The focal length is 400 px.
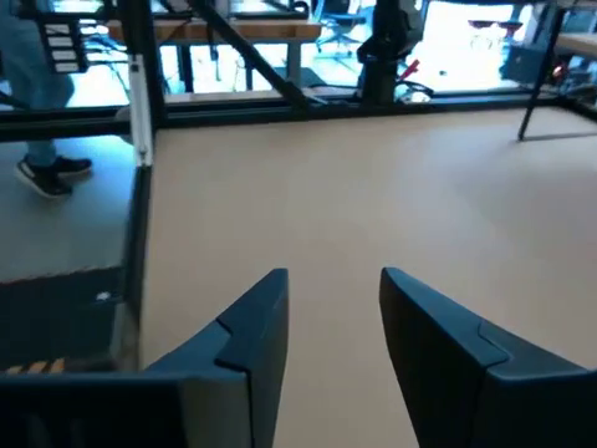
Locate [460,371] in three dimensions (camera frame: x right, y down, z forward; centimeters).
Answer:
(2.7, 2.4, 6.6)

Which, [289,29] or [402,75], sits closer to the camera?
[402,75]

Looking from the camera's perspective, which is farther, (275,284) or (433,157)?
(433,157)

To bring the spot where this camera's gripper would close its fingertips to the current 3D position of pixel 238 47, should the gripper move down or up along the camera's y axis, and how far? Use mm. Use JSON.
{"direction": "up", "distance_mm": 247}

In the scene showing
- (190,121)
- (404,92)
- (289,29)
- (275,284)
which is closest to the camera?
(275,284)

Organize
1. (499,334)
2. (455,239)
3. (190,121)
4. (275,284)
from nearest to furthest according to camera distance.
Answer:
(499,334) → (275,284) → (455,239) → (190,121)

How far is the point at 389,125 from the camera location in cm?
64.0

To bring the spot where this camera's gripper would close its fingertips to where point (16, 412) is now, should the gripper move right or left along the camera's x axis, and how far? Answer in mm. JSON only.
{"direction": "left", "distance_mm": 37}

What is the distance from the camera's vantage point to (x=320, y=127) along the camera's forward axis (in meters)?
0.62

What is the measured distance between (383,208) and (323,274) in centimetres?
12.7

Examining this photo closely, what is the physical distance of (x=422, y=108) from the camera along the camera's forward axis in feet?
2.25

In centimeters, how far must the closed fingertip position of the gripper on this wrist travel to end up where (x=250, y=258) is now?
25.8

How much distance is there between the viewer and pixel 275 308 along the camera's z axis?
0.08 metres

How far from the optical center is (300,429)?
0.759 ft

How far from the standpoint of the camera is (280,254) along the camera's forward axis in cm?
36.6

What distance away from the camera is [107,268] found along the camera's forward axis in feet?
1.13

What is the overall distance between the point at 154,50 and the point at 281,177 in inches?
8.99

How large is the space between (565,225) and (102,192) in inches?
20.45

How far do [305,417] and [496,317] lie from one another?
0.17 m

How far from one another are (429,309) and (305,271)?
0.27m

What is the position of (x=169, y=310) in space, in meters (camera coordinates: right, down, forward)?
(-0.097, 0.065, 0.307)

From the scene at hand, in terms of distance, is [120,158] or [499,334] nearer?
[499,334]

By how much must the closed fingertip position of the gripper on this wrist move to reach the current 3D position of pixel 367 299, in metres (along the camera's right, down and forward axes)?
(0.042, 0.041, 0.211)

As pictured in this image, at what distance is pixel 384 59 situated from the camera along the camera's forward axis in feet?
2.07

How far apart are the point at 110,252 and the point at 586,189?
0.54m

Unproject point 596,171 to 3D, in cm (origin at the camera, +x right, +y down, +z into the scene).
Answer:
(39.5, -7.0, 52.2)

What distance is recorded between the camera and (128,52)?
50.3 cm
